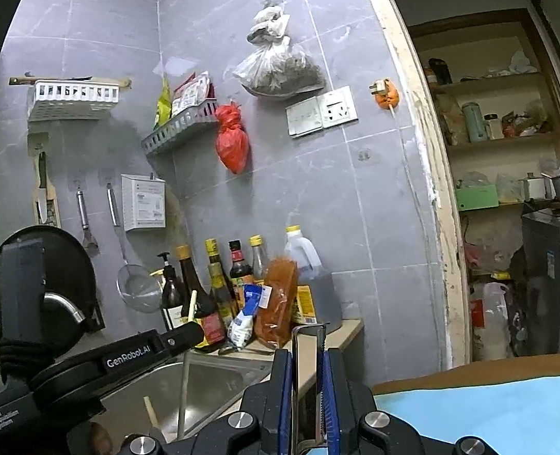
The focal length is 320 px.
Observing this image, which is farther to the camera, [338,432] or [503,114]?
[503,114]

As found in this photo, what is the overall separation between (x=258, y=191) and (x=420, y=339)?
0.555m

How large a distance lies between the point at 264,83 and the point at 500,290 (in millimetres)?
1472

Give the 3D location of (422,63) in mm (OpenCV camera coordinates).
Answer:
(893, -1111, 1731)

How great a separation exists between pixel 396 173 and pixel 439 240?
173 mm

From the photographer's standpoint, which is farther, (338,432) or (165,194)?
(165,194)

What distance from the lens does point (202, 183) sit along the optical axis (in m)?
0.960

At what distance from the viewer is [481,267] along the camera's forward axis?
4.885 feet

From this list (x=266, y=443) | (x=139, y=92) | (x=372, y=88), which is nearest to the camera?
(x=266, y=443)

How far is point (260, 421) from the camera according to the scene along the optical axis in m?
0.072

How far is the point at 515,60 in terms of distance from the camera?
4.357 feet

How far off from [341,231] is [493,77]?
1603 millimetres

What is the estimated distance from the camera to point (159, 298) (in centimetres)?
83.6

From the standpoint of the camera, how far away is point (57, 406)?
0.097m

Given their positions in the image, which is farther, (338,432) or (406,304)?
(406,304)

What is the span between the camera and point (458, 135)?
1635 mm

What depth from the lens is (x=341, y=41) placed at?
0.666 metres

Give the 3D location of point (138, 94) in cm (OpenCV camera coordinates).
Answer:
(-47.9, -46.3, 93.5)

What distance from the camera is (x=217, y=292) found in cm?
81.8

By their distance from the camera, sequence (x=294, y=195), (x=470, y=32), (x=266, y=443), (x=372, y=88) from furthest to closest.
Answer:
(x=470, y=32) → (x=294, y=195) → (x=372, y=88) → (x=266, y=443)

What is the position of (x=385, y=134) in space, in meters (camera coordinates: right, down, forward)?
(0.226, -0.211, 0.650)

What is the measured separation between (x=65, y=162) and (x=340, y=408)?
2.964 ft

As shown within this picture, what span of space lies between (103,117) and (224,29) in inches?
17.63
